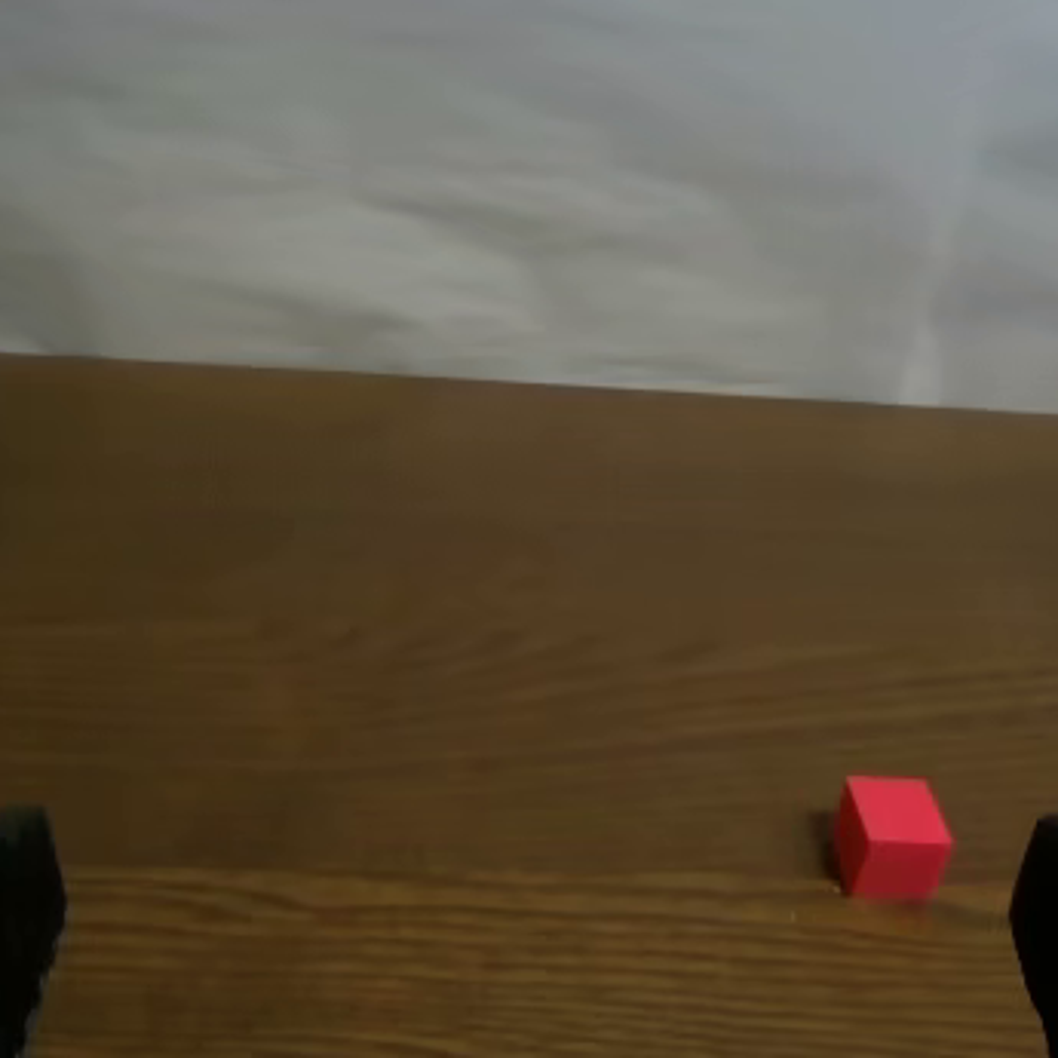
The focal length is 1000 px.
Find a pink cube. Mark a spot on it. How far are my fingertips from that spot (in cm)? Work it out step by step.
Where the fingertips would meet: pixel (528, 873), depth ≈ 9.7 cm
Pink cube: pixel (890, 832), depth ≈ 30.1 cm
Forward = object depth - fingertip depth = 30.1 - 9.7 = 20.4 cm
Right of the fingertips ≈ 11.0 cm
Down from the fingertips ≈ 6.3 cm
Distance = √(forward² + right² + down²) = √(20.4² + 11.0² + 6.3²) = 24.0 cm
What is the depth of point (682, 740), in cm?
36.2
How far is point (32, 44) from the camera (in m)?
0.538
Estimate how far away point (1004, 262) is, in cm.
60.5
